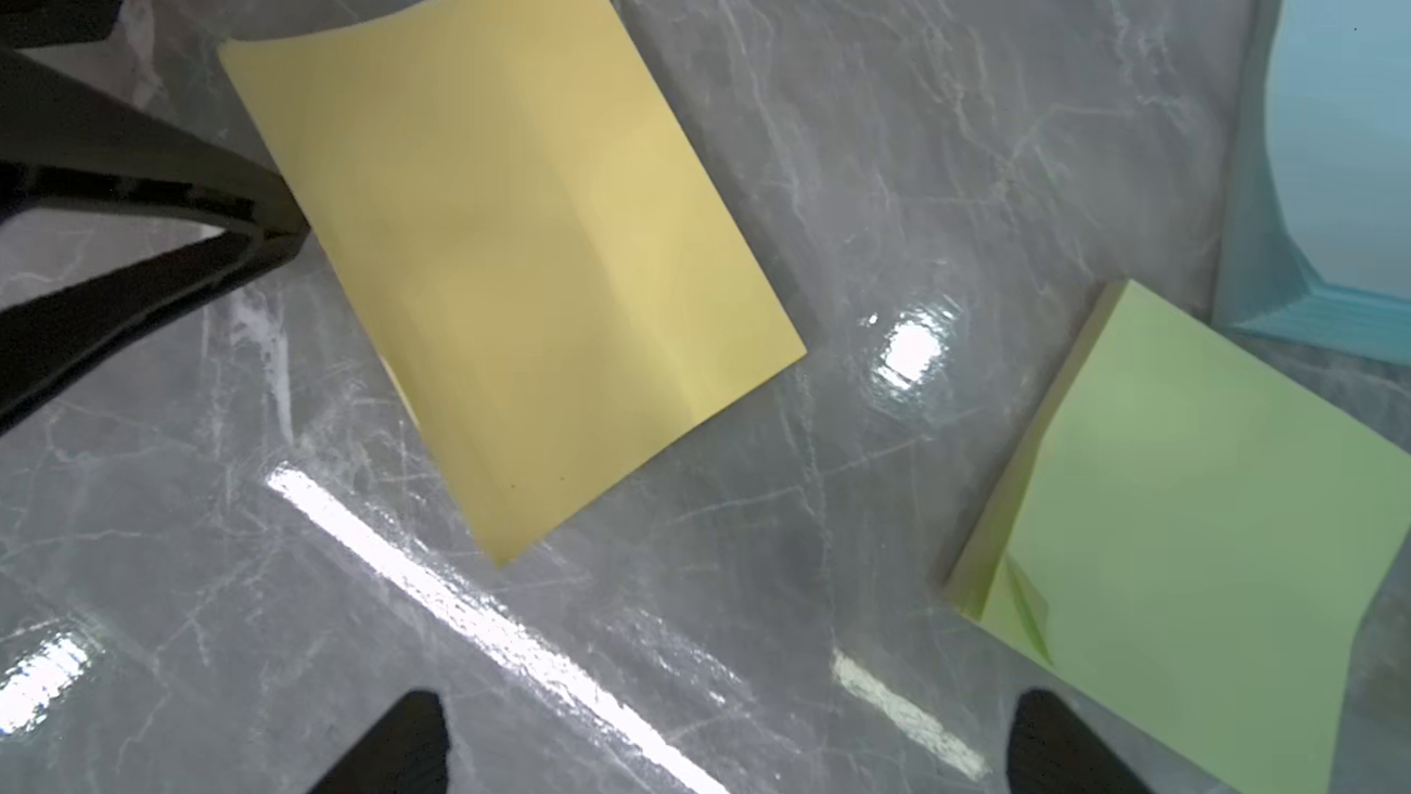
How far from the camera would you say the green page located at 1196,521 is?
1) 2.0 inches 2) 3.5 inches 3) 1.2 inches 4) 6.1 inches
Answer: 4)
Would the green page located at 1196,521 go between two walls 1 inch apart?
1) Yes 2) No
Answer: 2)
